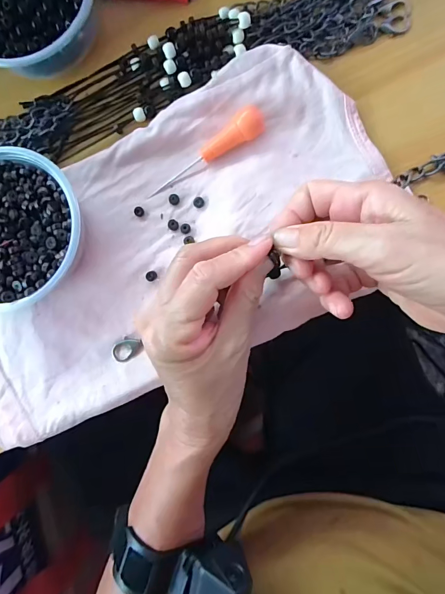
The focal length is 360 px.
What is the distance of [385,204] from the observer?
7.27 inches

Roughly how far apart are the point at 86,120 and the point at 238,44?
5.20 inches

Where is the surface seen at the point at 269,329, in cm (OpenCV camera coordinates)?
(3.3, 2.2, 26.5)

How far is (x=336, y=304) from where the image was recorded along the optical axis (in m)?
0.206

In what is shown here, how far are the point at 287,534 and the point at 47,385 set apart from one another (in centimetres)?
23.2

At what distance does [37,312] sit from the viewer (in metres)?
0.271

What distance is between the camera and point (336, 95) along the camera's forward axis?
0.831 ft

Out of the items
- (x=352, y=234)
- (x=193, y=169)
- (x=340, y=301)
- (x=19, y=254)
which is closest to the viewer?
(x=352, y=234)

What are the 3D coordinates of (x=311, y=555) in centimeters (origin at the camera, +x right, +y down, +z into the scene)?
(6.8, 19.9, 30.9)

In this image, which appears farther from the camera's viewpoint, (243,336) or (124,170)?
(124,170)

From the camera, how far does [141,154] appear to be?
266 mm

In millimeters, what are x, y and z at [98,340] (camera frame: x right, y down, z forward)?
(-93, 31, 270)

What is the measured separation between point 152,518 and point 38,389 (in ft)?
0.396

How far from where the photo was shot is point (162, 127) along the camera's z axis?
260 mm

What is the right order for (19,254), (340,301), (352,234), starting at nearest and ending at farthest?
(352,234) < (340,301) < (19,254)

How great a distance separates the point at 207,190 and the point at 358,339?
0.258 m

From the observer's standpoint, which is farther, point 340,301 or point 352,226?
point 340,301

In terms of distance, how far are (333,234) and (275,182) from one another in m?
0.092

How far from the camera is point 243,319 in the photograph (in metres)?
0.214

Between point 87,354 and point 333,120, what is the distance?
25.1 cm

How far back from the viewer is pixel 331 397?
1.397 ft

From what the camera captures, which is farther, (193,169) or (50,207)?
(193,169)

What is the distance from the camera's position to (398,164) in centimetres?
26.0
